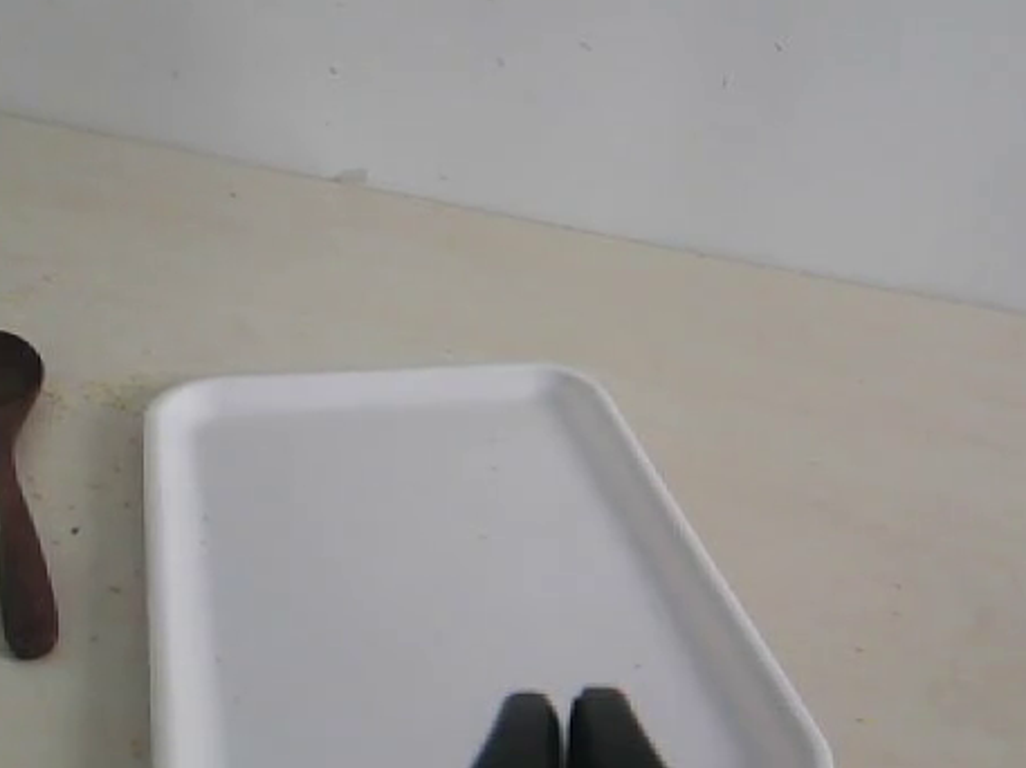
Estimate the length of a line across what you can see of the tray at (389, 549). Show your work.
Physical size ≈ 20.2 cm
Edges: (154, 663), (759, 637)
Size in pixels = √((759 - 154)² + (663 - 637)²) = 606 px
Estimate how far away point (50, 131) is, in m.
0.683
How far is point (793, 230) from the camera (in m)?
0.656
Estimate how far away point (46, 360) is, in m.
0.486
